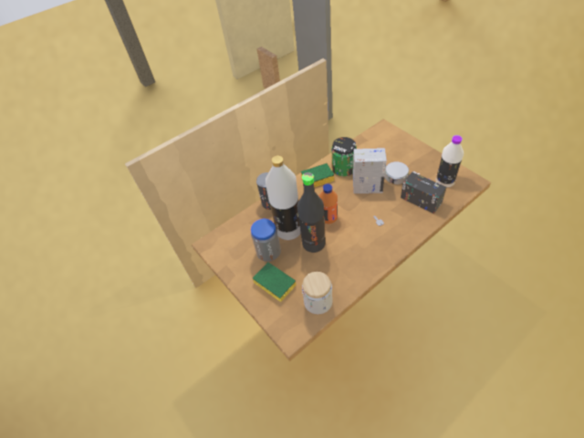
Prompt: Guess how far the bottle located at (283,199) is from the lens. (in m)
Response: 1.17 m

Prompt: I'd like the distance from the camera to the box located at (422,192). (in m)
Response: 1.30 m

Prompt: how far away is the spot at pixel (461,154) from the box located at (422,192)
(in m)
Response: 0.18 m

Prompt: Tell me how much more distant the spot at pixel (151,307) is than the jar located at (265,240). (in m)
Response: 0.88 m

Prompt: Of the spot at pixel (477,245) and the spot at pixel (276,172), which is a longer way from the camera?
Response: the spot at pixel (477,245)

